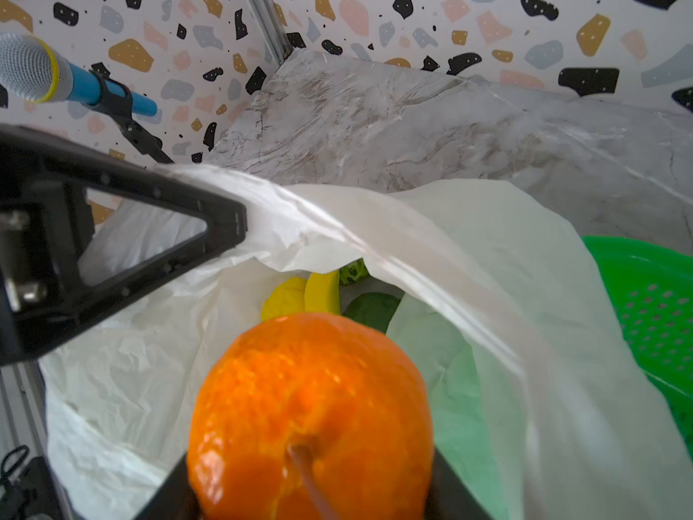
1. Would a camera move just long enough to touch the orange near (x=312, y=402) be too short to touch the blue toy microphone?
yes
2. Would the horizontal pixel coordinate of the centre be larger than that of the blue toy microphone?
yes
3. If you scanned the image starting at its right edge, which would you reach last, the blue toy microphone or the orange near (x=312, y=402)?
the blue toy microphone
4. To stretch a string straight from the camera to one object, which needs the shorter string, the blue toy microphone or the orange near (x=312, y=402)?
the orange
